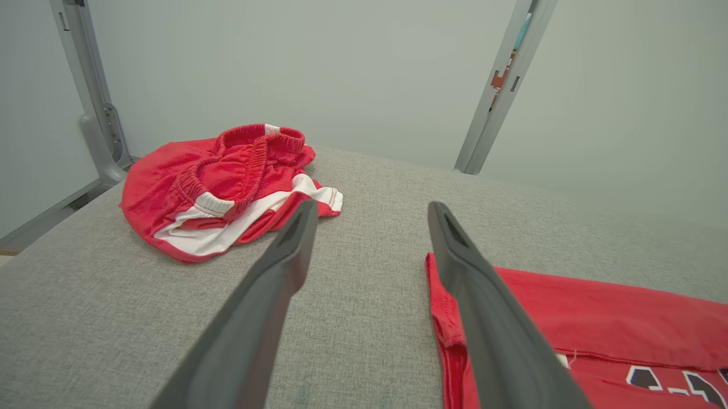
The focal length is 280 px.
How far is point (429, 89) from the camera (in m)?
0.654
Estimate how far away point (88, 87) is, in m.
0.671
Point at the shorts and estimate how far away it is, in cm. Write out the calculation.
Pixel: (222, 187)
Endpoints: (128, 222), (314, 158)
Span in the image = sqrt((314 - 128)^2 + (222 - 158)^2) = 197 px
True span: about 18.4 cm
Depth = focal length * true span / span in the image = 280 * 18.4 / 197 = 26.2 cm
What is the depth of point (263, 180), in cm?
26.1
